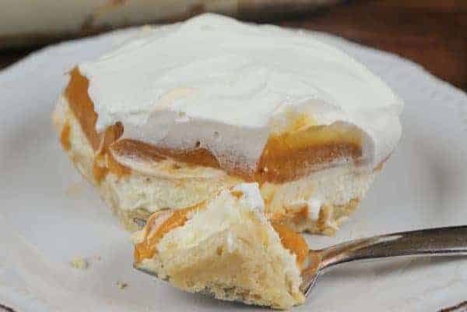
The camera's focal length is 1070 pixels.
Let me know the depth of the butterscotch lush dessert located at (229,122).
26.4 centimetres.

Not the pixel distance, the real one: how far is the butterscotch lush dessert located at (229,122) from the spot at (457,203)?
6.8 centimetres.

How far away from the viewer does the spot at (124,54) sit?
29.3 centimetres.

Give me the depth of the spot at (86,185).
29.9 centimetres.

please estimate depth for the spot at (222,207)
24.6 centimetres.

